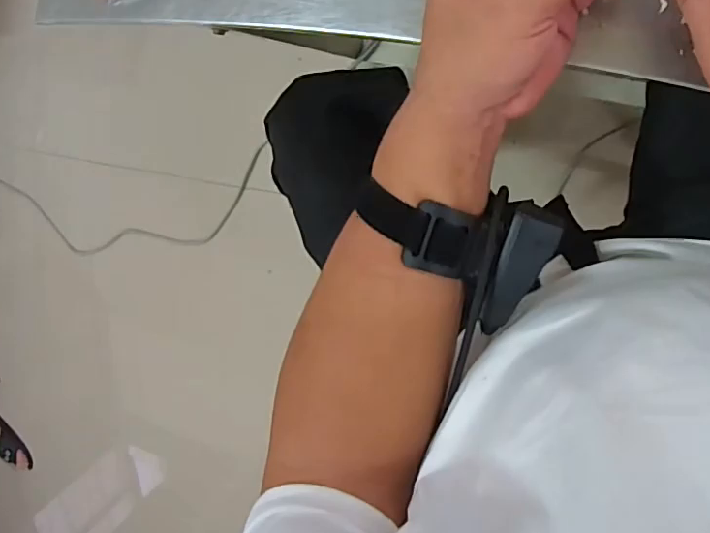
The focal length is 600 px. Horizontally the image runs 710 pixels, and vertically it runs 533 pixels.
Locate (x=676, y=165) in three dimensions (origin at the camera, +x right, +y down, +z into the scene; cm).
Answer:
(23.9, -7.6, 39.5)

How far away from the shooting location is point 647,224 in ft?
1.345

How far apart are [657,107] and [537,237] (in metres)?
0.219

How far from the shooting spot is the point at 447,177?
0.981 feet

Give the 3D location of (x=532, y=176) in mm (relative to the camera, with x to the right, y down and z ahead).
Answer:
(314, -162, 1018)

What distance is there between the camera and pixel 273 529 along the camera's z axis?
29.0 centimetres

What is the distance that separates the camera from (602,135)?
0.957m

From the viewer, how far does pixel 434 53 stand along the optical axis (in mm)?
278

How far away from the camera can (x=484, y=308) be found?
1.083ft

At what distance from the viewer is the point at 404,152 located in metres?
0.302

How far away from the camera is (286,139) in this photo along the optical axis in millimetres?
582

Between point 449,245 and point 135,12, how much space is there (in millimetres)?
318

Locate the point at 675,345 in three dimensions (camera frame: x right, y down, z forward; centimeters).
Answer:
(15.4, 4.1, 25.8)

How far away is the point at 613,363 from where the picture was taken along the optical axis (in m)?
0.259
